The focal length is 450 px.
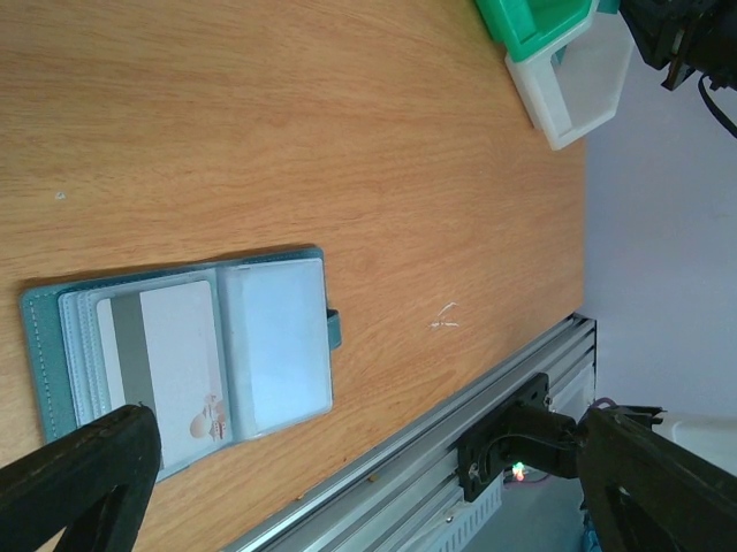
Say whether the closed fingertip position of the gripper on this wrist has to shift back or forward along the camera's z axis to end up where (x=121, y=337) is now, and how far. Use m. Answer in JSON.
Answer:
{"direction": "forward", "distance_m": 0.098}

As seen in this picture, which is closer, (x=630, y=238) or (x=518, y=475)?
(x=518, y=475)

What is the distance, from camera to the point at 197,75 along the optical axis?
0.730ft

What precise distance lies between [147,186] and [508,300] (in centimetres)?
39.1

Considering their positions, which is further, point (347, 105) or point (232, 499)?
point (347, 105)

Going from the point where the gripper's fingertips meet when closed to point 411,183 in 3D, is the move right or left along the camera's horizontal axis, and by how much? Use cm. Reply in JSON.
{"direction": "right", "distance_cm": 3.6}

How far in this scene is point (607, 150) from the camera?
25.20 inches

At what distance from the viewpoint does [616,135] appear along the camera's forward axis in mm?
630

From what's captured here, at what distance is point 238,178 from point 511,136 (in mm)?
330

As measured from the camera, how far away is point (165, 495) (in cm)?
22.7

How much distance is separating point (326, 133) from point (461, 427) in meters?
0.303

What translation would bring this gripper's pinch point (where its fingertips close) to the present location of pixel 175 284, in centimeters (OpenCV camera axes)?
(-9.0, -2.8, 11.7)

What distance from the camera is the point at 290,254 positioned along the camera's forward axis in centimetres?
26.6

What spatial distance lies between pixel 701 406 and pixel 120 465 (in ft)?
2.577

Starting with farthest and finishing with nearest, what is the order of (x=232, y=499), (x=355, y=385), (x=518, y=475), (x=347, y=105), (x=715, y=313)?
1. (x=715, y=313)
2. (x=518, y=475)
3. (x=355, y=385)
4. (x=347, y=105)
5. (x=232, y=499)

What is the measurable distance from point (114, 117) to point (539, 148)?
457mm

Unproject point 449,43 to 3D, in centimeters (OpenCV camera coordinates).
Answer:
(7.1, -19.2, 37.5)

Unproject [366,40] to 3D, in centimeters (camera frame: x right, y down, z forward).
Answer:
(0.1, -15.8, 30.5)

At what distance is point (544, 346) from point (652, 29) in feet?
1.241

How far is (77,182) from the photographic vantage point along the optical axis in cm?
18.9

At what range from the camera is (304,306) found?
0.263m

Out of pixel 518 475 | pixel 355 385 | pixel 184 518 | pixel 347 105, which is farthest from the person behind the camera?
pixel 518 475

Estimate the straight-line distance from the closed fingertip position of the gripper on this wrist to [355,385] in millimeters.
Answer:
233

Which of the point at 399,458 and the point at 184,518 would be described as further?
the point at 399,458

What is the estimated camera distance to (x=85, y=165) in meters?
0.190

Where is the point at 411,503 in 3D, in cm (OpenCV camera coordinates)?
(4.0, 19.8, 38.5)

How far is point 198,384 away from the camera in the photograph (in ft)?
0.730
